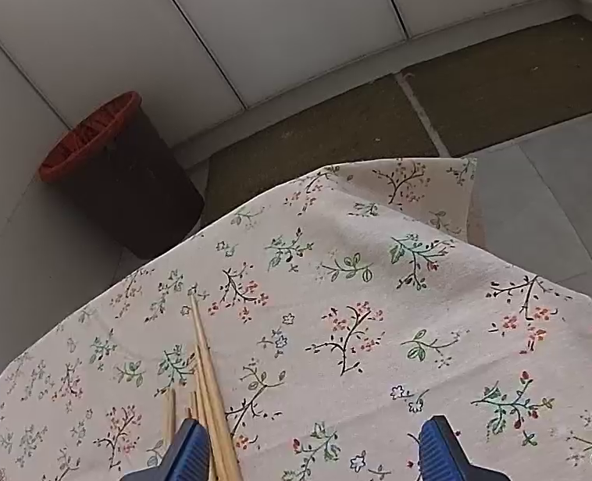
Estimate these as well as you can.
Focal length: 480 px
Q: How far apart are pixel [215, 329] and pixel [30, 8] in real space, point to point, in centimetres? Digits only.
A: 95.6
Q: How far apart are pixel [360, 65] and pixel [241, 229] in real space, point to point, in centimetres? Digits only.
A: 77.2
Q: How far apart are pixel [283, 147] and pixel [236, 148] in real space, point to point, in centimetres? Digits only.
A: 16.3
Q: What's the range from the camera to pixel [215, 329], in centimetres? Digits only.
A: 36.6
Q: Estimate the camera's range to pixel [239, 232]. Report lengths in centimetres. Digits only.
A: 42.4
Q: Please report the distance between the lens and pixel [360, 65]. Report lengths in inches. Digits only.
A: 41.7
